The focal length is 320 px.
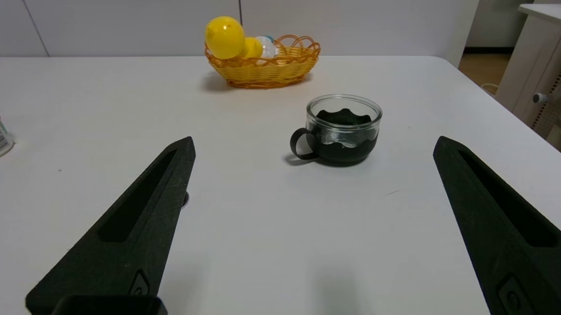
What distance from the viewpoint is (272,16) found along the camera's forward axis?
59.1 cm

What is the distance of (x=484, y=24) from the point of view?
2.703 metres

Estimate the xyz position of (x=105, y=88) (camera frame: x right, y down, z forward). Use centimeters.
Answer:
(-28.2, -11.2, 51.0)

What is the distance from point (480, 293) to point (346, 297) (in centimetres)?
9.1

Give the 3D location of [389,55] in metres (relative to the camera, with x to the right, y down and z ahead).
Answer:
(0.215, -0.201, 0.618)

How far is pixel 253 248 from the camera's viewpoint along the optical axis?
0.807ft

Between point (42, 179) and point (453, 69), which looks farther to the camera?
point (453, 69)

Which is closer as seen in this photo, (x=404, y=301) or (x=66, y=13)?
(x=404, y=301)

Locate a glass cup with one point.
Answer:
[343, 129]

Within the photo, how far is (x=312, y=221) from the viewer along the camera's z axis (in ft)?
0.881

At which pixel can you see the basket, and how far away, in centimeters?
[264, 73], 47.9 centimeters

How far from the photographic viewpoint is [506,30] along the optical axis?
8.917 ft

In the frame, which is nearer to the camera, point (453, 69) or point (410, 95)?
point (410, 95)

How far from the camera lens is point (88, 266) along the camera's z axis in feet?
0.221

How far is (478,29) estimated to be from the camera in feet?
8.968

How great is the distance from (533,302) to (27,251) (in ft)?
1.045

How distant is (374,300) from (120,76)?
0.532 meters

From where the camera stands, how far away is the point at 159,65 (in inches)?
23.02

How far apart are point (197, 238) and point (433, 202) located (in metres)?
0.210
